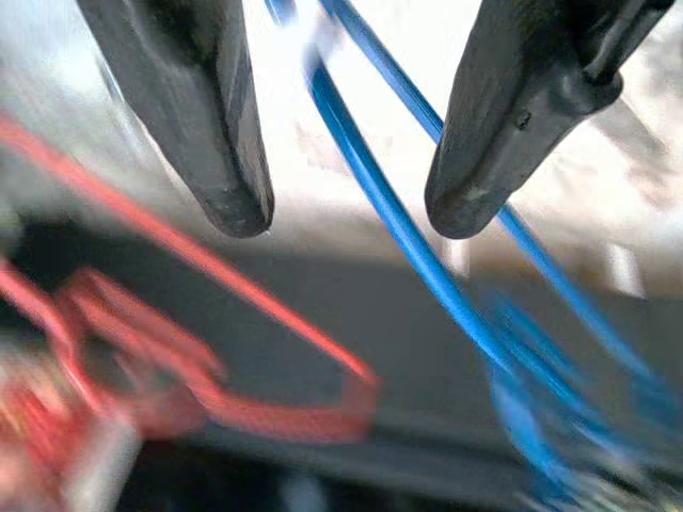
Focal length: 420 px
Could you estimate how far the spot at (481, 186) is from the camera? Don't use digits.
eight centimetres
Give the depth of the spot at (221, 160) relative to the camera. Don't use digits.
seven centimetres
How far do you reckon the spot at (375, 164) is from the spot at (640, 218)? Don't use digits.
one hundred fourteen centimetres
Camera-to-spot at (375, 164) range? Don't use digits.
nine centimetres
Depth to the spot at (640, 218), please. Don't use digits.
ninety-eight centimetres
Camera distance of the spot at (221, 117)? Don't use digits.
six centimetres
The spot at (221, 160) and the spot at (266, 192): distance? Don't use digits.
three centimetres
is the spot at (266, 192) further away than 6 centimetres from cam
yep
